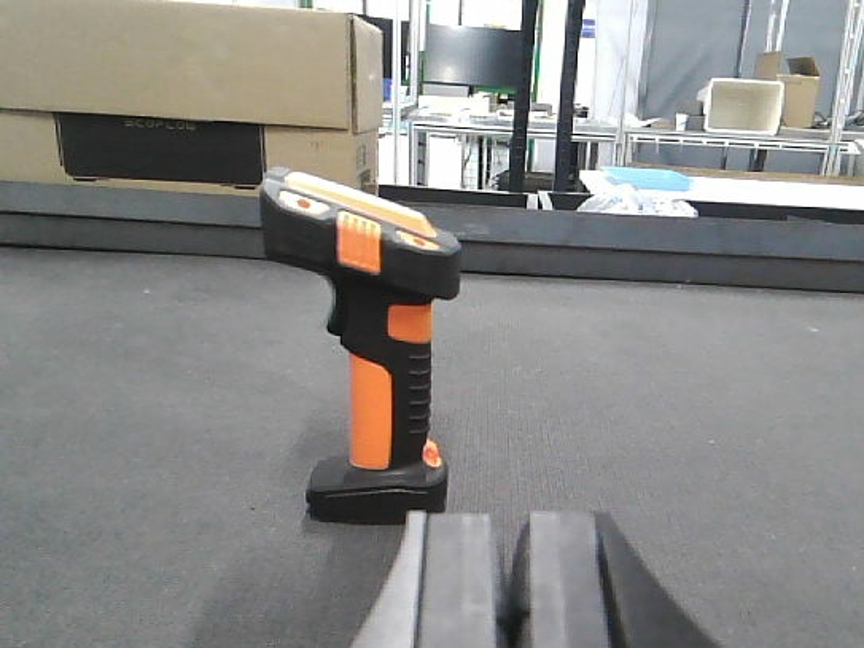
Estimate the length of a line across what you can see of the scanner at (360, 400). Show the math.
Actual span ≈ 17.6 cm
Edge pixels: (360, 191), (360, 518)
Apparent span = 518 − 191 = 327 px
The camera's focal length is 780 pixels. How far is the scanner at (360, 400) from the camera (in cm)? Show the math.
Depth = focal length × actual span / apparent span = 780 × 17.6 / 327 = 42.0 cm
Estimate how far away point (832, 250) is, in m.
0.99
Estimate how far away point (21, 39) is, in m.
0.92
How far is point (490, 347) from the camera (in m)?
0.73
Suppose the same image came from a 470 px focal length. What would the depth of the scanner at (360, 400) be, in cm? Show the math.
Depth = focal length × actual span / apparent span = 470 × 17.6 / 327 = 25.3 cm
